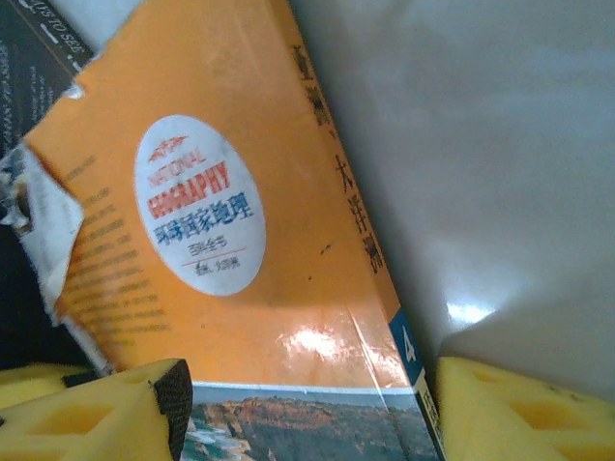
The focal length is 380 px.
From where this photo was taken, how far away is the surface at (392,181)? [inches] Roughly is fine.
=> 3 inches
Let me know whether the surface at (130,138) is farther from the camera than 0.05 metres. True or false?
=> true
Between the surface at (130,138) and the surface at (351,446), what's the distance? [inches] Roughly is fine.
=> 4 inches
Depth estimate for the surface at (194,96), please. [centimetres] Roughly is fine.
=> 9 centimetres
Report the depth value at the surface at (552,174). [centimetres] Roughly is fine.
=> 7 centimetres
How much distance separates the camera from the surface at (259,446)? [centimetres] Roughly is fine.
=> 12 centimetres
